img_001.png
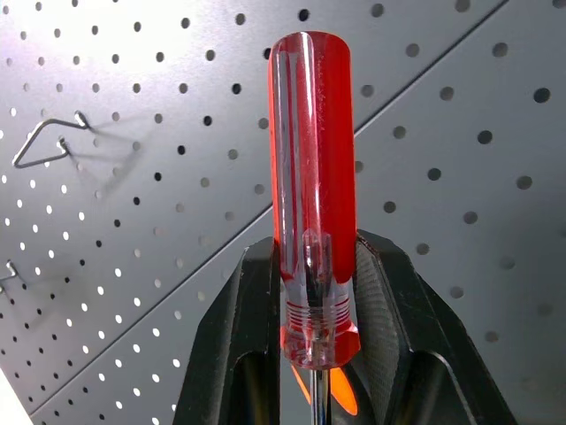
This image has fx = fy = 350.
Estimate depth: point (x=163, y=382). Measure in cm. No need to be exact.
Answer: ~25cm
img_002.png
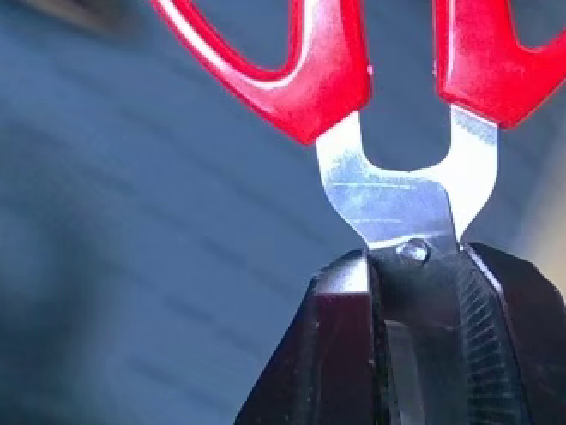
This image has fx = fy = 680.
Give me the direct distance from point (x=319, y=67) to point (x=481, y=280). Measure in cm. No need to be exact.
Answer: ~4cm
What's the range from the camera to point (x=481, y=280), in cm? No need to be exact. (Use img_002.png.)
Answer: ~9cm
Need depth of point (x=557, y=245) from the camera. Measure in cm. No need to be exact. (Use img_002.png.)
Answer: ~32cm
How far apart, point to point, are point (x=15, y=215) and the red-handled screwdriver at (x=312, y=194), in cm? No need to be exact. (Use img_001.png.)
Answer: ~29cm
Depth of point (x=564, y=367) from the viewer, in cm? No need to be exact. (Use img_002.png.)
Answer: ~7cm
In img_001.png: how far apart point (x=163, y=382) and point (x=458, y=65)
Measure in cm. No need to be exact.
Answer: ~27cm
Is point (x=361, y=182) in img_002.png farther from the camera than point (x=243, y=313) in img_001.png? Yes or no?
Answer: Yes
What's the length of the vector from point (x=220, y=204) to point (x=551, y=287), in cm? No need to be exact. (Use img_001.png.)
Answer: ~17cm
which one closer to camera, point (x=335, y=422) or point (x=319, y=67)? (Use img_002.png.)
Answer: Point (x=335, y=422)
